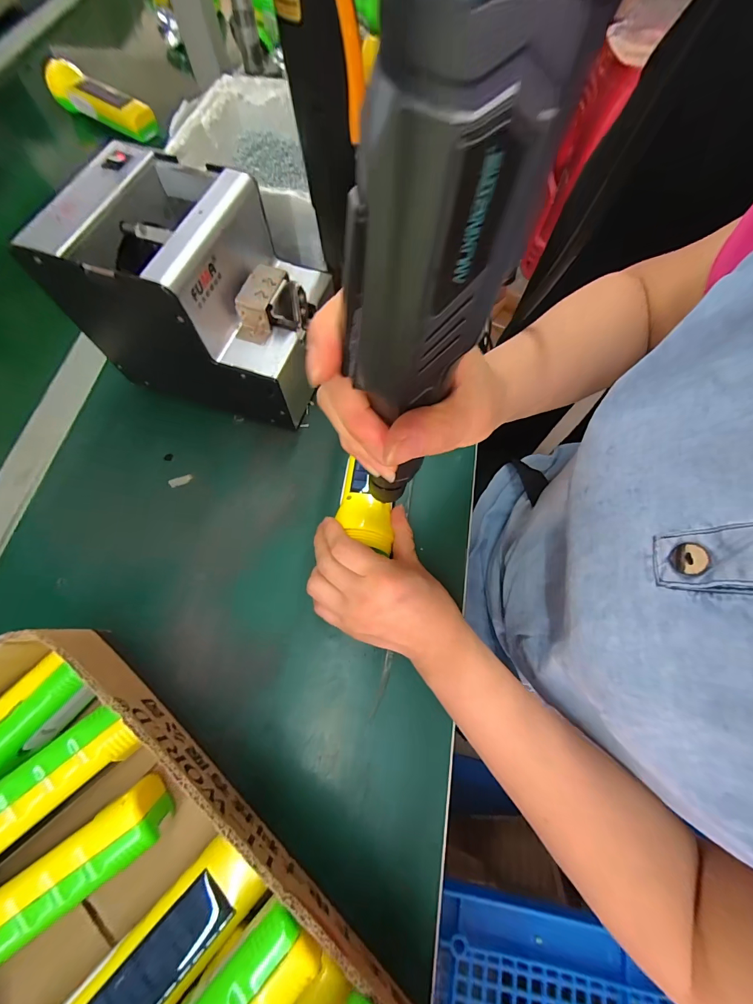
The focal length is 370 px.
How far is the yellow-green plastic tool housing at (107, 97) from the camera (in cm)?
53.6
